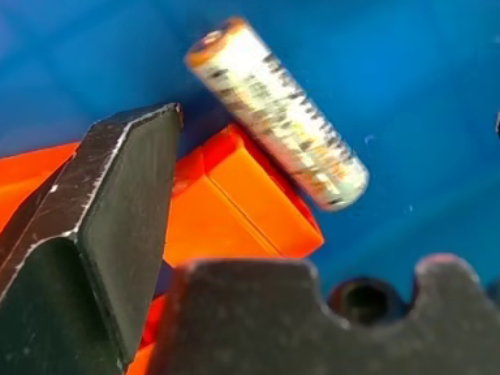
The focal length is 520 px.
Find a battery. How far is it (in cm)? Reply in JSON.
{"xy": [231, 60], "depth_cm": 9.9}
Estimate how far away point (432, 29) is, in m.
0.122
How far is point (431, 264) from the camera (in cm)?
5.5
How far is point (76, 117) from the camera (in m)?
0.109
